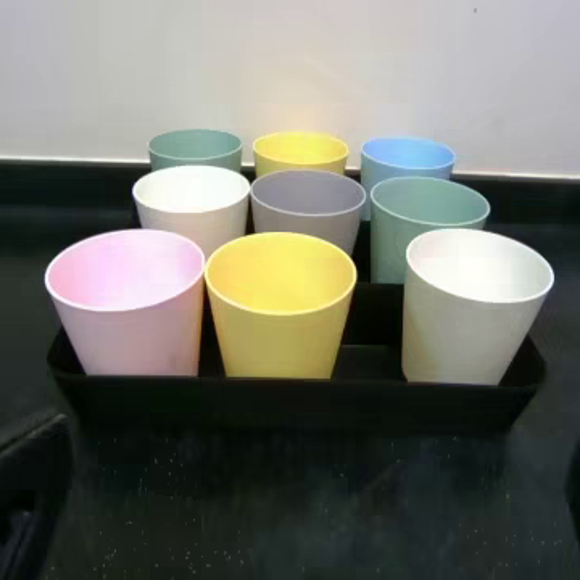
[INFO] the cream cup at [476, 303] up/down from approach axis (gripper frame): down by 3.8cm
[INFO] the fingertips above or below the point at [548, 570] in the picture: above
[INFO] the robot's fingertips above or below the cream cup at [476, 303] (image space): below
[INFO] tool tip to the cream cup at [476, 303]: 16.8cm
